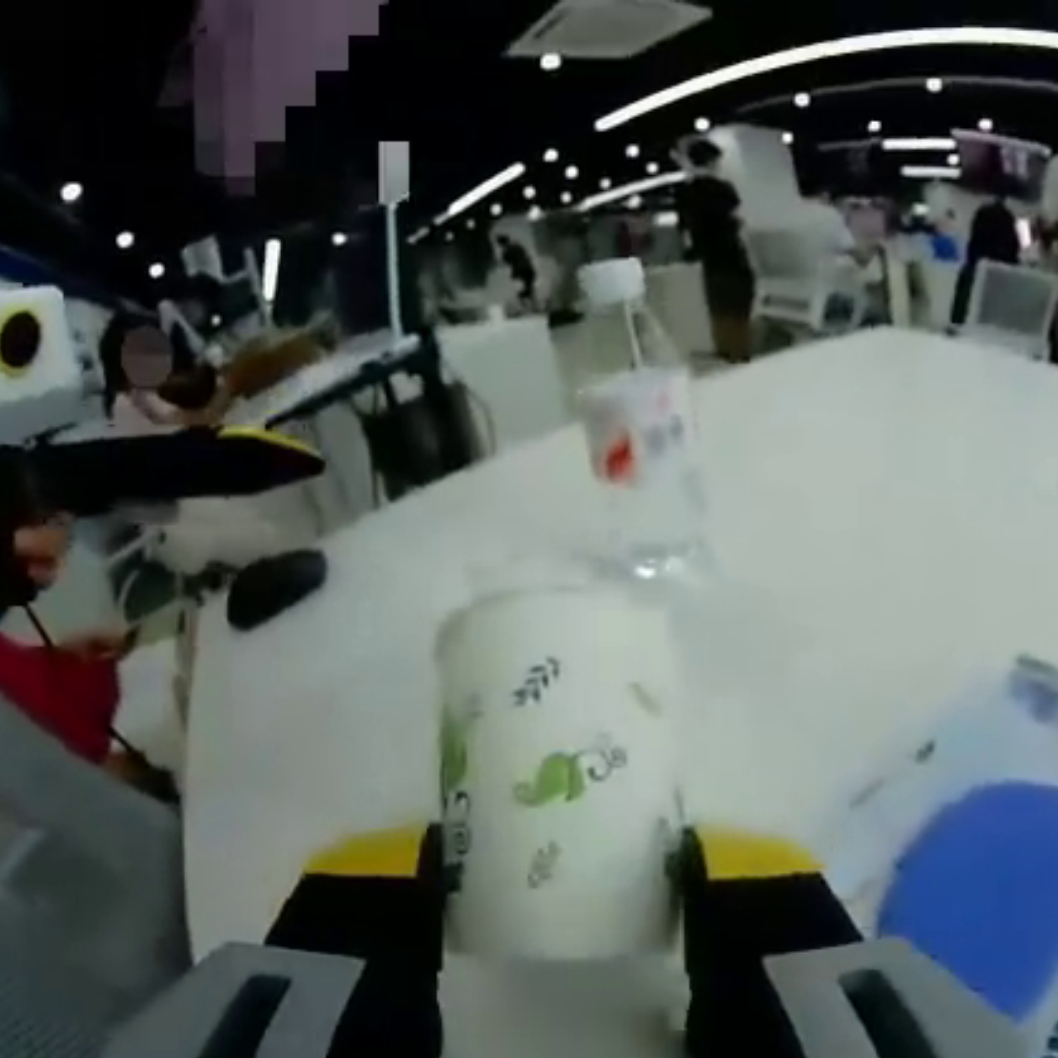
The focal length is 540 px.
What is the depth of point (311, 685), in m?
0.300
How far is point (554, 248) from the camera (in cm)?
429.5
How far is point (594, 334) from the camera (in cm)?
24.4
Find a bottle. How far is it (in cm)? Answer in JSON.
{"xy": [635, 405], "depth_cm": 25.1}
